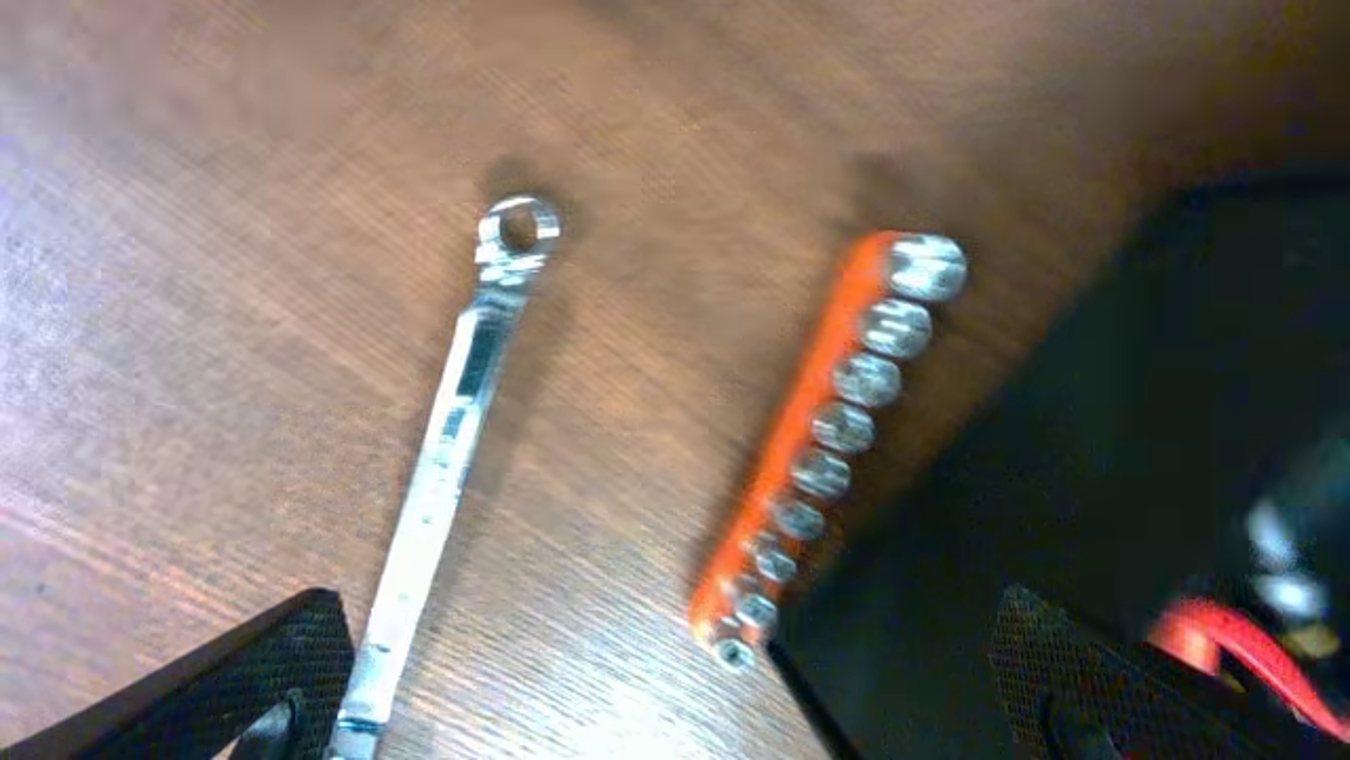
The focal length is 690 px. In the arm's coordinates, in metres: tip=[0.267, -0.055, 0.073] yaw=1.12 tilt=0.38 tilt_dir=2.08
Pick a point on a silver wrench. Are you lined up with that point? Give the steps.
Silver wrench: pixel (441, 457)
Where the gripper would land: (598, 464)
Error right in the image ~ -0.037 m
Error up in the image ~ 0.007 m
Image right, in the arm's axes = (cos(yaw), sin(yaw)) = (cos(1.12), sin(1.12)) = (0.436, 0.900)
Image up, in the arm's axes = (-sin(yaw), cos(yaw)) = (-0.900, 0.436)
Move = error right * image right + error up * image up = -0.037 * (0.436, 0.900) + 0.007 * (-0.900, 0.436) = (-0.022, -0.030) m
New position = tip + move = (0.267, -0.055) + (-0.022, -0.030) = (0.245, -0.085) m
Distance to move = sqrt((-0.022)**2 + (-0.030)**2) = 0.037 m
Lined up (within 0.02 m)? 0.037 >= 0.02, so no
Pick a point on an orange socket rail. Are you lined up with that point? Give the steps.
Orange socket rail: pixel (830, 431)
Where the gripper would land: (598, 464)
Error right in the image ~ 0.056 m
Error up in the image ~ 0.011 m
Image right, in the arm's axes = (cos(yaw), sin(yaw)) = (cos(1.12), sin(1.12)) = (0.436, 0.900)
Image up, in the arm's axes = (-sin(yaw), cos(yaw)) = (-0.900, 0.436)
Move = error right * image right + error up * image up = 0.056 * (0.436, 0.900) + 0.011 * (-0.900, 0.436) = (0.015, 0.055) m
New position = tip + move = (0.267, -0.055) + (0.015, 0.055) = (0.282, 0.000) m
Distance to move = sqrt(0.015**2 + 0.055**2) = 0.057 m
Lined up (within 0.02 m)? 0.057 >= 0.02, so no
